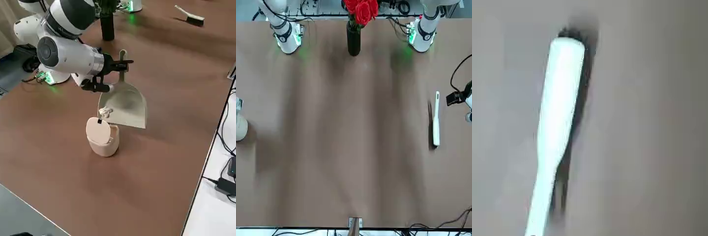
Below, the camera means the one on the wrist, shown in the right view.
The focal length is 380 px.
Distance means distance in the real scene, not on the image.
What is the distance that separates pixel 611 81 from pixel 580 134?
7.9cm

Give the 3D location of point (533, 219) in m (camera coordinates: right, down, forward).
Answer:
(-0.069, 0.124, 0.453)

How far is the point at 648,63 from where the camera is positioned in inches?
18.73

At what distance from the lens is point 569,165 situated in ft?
1.676

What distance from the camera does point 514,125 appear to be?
50.4cm

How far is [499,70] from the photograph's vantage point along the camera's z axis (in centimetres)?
48.9

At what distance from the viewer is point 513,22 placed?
1.560ft

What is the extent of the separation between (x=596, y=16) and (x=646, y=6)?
60 mm

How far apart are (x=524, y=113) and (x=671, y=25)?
212mm

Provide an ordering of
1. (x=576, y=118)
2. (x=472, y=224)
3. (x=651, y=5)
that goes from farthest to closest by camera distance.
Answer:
(x=472, y=224), (x=576, y=118), (x=651, y=5)

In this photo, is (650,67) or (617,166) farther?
(617,166)

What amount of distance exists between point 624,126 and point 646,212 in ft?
0.415

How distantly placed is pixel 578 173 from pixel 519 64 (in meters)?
0.162

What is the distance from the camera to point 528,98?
49.5cm

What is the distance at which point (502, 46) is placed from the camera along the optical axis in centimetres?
48.3

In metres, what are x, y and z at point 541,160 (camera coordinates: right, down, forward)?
(-0.060, 0.053, 0.463)

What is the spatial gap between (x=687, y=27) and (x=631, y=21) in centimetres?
6.7

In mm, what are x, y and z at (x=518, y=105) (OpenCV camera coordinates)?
(-93, -15, 498)

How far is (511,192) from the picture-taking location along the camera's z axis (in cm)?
52.5

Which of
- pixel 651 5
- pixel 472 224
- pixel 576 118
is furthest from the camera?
pixel 472 224

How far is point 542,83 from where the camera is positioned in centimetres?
49.0

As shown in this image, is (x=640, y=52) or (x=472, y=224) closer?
(x=640, y=52)

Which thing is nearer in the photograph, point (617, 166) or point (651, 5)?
point (651, 5)
